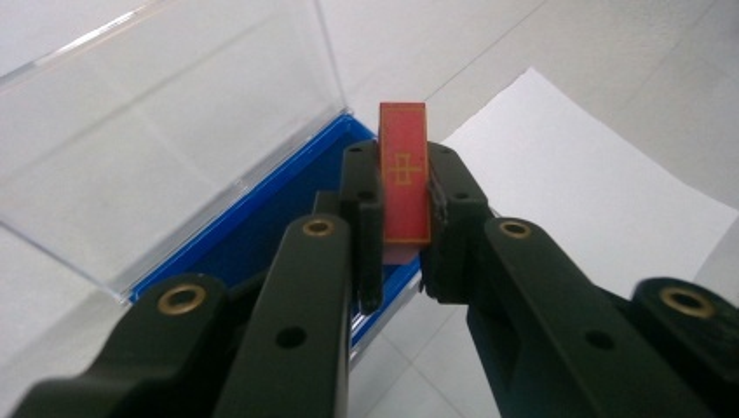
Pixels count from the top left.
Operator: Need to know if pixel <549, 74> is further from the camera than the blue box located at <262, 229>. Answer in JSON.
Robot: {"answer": true}
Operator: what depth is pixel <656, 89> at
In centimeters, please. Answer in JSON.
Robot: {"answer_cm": 25.6}
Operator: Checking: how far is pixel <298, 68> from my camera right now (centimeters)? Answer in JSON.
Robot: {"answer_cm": 22.9}
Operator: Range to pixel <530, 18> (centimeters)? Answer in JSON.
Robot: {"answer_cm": 27.2}
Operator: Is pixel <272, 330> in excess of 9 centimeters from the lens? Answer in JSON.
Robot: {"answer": false}
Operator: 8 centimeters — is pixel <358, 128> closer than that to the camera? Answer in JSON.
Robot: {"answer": false}
